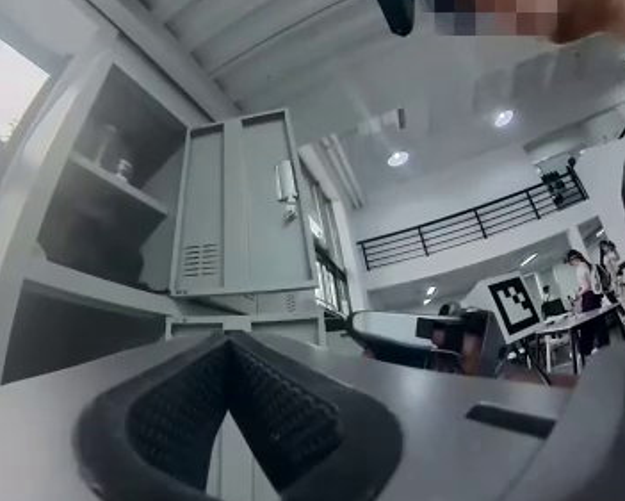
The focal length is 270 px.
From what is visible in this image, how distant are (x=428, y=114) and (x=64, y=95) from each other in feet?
18.327

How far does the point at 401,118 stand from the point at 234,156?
506.4cm

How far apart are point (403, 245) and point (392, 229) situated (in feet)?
1.457

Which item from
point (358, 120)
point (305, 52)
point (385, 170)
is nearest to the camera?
point (305, 52)

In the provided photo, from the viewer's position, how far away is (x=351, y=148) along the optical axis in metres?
5.355

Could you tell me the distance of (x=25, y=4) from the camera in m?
0.413

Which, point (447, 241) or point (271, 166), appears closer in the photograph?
point (271, 166)

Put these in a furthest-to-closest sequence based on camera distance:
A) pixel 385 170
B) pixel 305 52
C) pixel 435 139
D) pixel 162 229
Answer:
pixel 385 170
pixel 435 139
pixel 305 52
pixel 162 229

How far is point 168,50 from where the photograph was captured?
3.370 ft

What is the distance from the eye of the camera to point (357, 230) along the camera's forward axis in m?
6.895

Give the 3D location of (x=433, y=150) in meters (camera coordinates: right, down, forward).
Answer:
(2.681, -2.003, 5.666)

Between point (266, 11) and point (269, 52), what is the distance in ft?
0.873

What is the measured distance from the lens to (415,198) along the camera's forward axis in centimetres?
659.2

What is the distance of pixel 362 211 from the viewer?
701.5 centimetres

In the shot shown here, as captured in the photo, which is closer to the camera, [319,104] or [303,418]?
[303,418]

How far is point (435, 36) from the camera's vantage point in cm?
147.2

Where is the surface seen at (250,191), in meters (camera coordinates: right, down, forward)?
(-0.120, -0.115, 0.517)

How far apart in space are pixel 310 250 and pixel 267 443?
1.237 feet

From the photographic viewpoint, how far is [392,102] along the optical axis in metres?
1.611

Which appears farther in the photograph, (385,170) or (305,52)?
(385,170)

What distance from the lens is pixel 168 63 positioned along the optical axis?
3.560ft

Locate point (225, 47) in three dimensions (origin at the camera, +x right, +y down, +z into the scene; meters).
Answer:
(-0.447, -1.202, 1.258)

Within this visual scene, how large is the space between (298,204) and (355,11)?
149.0 cm
